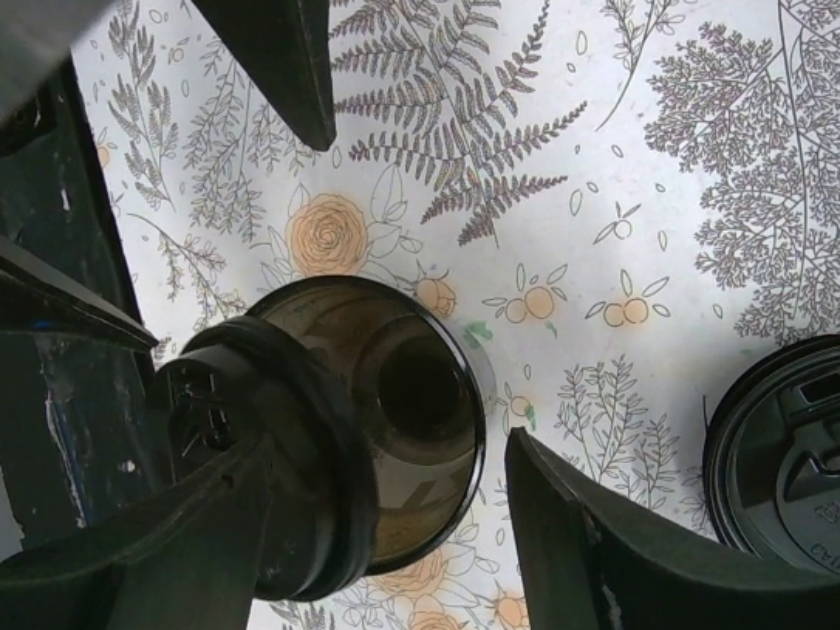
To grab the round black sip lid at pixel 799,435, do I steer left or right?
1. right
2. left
1
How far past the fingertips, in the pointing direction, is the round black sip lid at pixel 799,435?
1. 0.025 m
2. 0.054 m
1
